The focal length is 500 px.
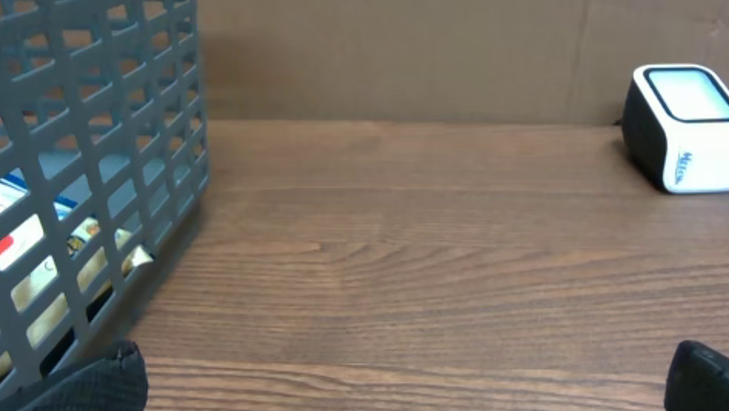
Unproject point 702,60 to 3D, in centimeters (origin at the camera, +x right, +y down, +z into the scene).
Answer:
(38.8, -16.6, 54.2)

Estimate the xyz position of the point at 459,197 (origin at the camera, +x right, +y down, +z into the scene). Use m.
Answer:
(0.089, -0.007, 0.461)

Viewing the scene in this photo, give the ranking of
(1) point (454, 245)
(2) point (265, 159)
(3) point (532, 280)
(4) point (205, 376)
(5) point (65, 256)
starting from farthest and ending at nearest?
(2) point (265, 159) → (1) point (454, 245) → (3) point (532, 280) → (4) point (205, 376) → (5) point (65, 256)

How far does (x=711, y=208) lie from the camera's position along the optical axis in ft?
1.407

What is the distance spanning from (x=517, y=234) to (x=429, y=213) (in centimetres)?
7.9

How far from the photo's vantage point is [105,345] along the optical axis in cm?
30.0

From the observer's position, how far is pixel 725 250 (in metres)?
0.380

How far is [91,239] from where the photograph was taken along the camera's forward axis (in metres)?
0.255

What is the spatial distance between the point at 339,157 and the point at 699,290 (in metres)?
0.351

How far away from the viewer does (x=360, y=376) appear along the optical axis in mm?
299

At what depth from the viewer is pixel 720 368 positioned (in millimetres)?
74

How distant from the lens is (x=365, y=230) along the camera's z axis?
0.424 meters

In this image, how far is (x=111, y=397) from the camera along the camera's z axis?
0.292 feet

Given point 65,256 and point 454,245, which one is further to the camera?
point 454,245

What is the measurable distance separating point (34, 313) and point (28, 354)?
18 millimetres

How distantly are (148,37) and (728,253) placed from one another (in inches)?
17.37

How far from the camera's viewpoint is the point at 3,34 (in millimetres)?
185

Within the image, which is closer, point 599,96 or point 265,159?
point 265,159

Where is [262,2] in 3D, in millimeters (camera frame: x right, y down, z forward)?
(-117, -233, 575)

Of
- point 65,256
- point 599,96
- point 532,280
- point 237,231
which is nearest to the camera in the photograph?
point 65,256

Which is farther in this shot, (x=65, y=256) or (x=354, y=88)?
(x=354, y=88)

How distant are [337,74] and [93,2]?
392 millimetres

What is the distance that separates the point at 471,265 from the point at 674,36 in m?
0.388
